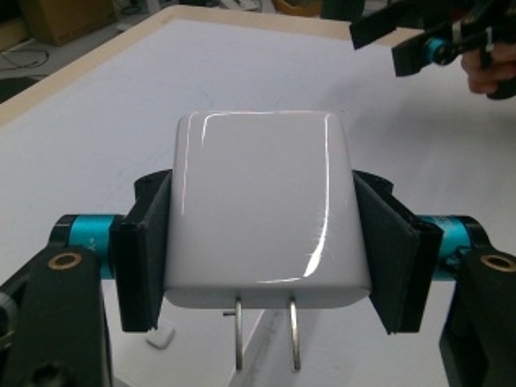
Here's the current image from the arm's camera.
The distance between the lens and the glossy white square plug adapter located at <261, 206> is 8 cm.
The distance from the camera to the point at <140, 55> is 48 cm.
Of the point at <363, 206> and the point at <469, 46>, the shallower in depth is the point at <363, 206>.
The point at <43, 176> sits 31 cm from the camera.
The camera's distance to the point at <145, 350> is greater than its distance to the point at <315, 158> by 9 cm.
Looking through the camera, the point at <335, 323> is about 21 cm away.
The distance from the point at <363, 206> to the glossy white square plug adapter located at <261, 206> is 2 cm.
